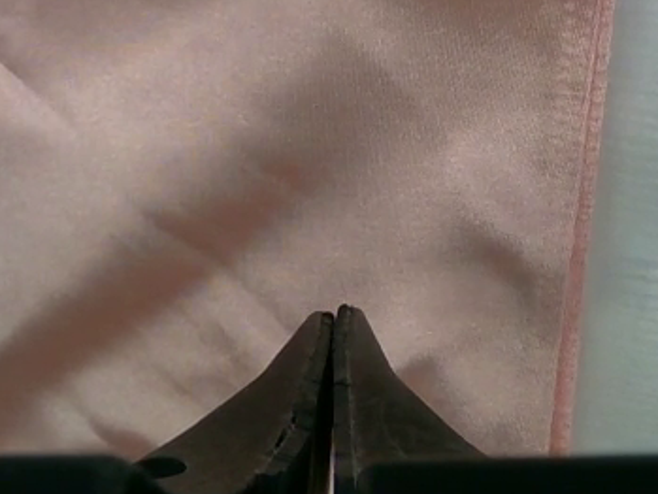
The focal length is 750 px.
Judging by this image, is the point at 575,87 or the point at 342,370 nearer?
the point at 342,370

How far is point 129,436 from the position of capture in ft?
0.783

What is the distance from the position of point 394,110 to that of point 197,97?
0.053m

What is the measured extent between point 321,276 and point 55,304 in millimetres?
86

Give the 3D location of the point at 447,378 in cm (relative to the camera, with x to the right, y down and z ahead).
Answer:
(3.2, 3.6, 20.2)

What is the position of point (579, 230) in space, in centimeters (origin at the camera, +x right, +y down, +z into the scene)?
(6.2, -0.4, 18.1)

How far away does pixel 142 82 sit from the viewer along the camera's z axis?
19.9 cm

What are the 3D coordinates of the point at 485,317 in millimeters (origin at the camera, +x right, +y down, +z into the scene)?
(41, 18, 194)

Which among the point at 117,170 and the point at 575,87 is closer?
the point at 575,87

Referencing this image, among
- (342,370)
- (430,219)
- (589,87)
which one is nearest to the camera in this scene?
(342,370)

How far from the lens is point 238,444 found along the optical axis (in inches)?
3.26

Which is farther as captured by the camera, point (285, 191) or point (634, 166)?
point (285, 191)

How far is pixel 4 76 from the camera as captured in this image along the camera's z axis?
210 mm

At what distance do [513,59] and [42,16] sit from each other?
0.125m

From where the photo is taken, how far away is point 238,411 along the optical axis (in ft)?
0.306

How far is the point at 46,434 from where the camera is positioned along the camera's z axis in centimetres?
24.8

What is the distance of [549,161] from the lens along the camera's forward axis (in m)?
0.177

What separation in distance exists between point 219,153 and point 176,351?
6.2 cm

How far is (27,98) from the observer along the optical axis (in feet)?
0.689

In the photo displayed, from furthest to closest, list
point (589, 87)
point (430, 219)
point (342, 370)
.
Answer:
1. point (430, 219)
2. point (589, 87)
3. point (342, 370)

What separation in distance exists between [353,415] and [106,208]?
0.470ft

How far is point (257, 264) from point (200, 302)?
0.022m

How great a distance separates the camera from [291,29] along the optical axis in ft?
0.604
